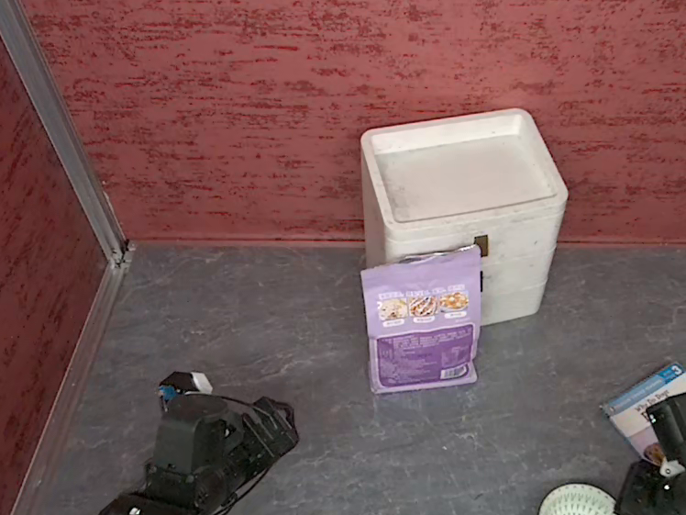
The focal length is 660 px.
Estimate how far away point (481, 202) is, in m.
0.96
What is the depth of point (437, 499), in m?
0.93
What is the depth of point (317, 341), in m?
1.10
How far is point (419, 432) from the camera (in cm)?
99.3
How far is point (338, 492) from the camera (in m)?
0.93
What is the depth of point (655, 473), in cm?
75.6
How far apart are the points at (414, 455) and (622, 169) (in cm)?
60.1
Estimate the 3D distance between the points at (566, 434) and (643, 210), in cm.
46.2
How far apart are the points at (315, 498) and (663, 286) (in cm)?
70.8
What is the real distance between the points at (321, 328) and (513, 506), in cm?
42.6
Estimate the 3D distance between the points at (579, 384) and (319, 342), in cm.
42.3
